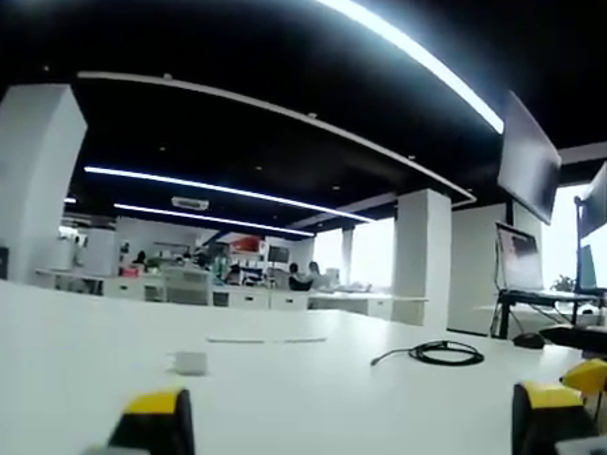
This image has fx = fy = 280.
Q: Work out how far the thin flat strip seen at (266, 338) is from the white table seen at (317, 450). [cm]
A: About 45.6 cm
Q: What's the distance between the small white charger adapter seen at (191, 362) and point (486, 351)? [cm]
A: About 62.0 cm
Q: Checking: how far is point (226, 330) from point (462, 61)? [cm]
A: About 265.7 cm
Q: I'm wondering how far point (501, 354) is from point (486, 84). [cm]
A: About 265.7 cm
